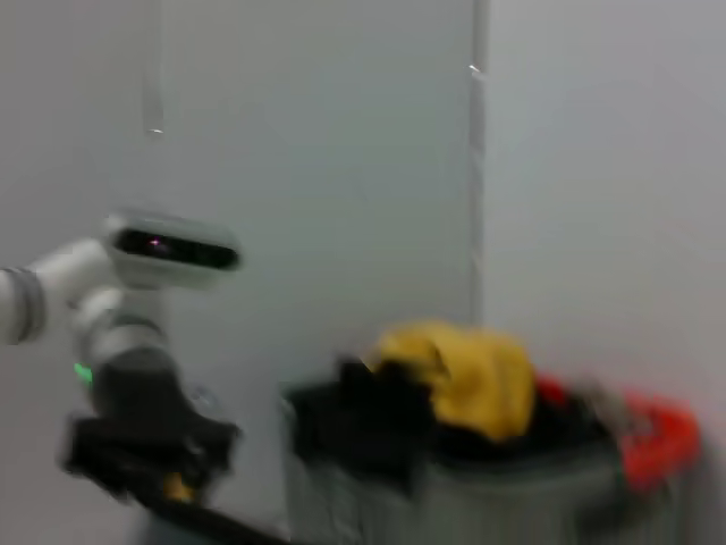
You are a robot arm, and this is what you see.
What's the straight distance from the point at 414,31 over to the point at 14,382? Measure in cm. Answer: Straight line: 59.2 centimeters.
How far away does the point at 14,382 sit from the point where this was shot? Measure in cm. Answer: It's roughly 69.5 centimeters from the lens.
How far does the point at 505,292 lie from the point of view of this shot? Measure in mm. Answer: Close to 862 millimeters.
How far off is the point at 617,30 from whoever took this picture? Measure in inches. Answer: The point at 617,30 sits about 26.7 inches away.
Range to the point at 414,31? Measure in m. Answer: Around 0.837 meters.
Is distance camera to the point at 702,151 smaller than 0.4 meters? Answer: no
